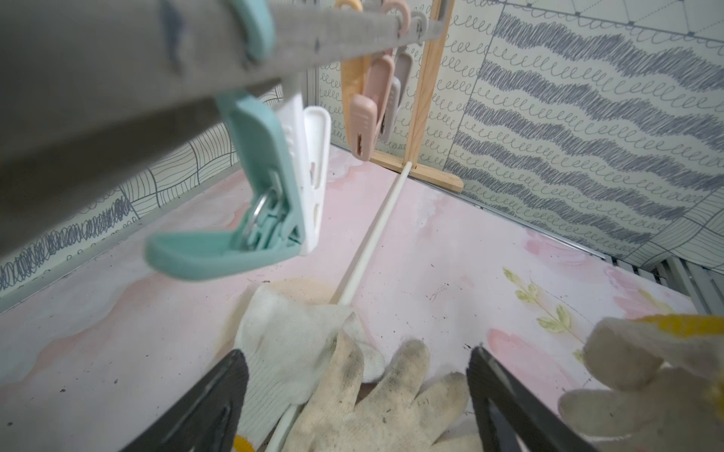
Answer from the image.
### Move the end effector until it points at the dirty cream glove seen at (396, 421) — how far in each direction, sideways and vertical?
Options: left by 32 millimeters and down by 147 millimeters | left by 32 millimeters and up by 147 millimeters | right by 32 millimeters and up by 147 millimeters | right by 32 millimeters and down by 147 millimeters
right by 32 millimeters and down by 147 millimeters

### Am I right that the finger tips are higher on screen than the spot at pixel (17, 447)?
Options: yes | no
yes

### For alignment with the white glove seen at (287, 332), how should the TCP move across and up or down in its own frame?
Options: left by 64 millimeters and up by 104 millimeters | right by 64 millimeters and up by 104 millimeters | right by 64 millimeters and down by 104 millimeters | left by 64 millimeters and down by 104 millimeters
left by 64 millimeters and down by 104 millimeters

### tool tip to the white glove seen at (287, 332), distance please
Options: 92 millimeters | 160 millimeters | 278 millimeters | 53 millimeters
160 millimeters

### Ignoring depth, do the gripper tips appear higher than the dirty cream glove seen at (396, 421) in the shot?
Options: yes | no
yes

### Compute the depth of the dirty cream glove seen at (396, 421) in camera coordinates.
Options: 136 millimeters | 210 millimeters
210 millimeters

